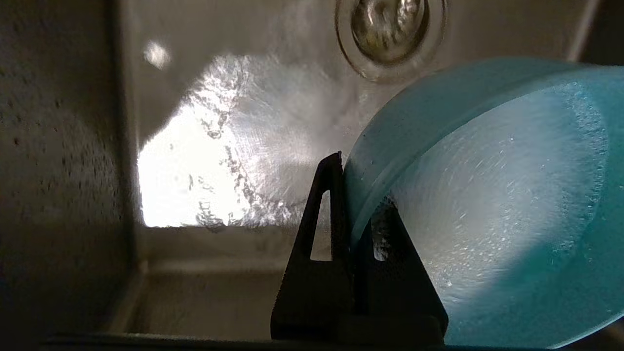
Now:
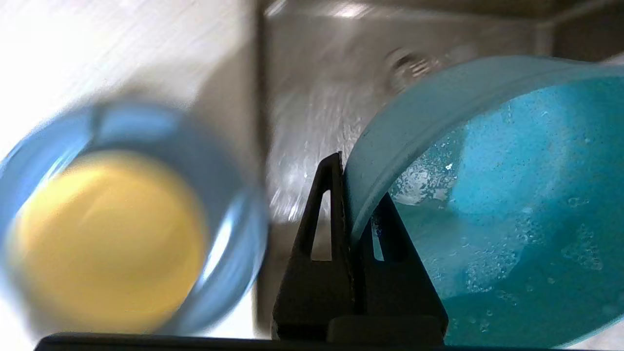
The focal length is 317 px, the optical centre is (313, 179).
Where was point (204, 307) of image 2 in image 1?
out of view
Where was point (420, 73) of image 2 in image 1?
[409, 7]
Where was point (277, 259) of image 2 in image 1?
[146, 296]
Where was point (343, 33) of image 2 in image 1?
out of view
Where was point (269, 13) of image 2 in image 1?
out of view
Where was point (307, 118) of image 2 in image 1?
[206, 64]
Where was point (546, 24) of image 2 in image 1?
out of view
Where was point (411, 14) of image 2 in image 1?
out of view
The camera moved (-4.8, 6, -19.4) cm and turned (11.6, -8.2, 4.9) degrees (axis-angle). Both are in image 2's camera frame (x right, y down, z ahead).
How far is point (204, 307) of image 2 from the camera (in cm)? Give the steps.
Match in image 1: out of view, so can't triangulate
Depth by eye ≈ 26.9 cm
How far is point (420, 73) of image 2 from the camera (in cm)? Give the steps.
Match in image 1: (409, 7)
Lens distortion: small
Corrected for the turn = (409, 7) rotated by (-11.6, 8.2, -4.9) degrees = (438, 68)
Parallax in x = 438 - 420 = 18 px
Pixels from centre = 438 - 313 = 125 px
Depth = (focal length × move right - pixels from centre × move ahead) / parallax = (317 × (-4.8) - 125 × (-19.4)) / 18 = (-1521.6 - (-2425)) / 18 = 903.4 / 18 = 50.2 cm
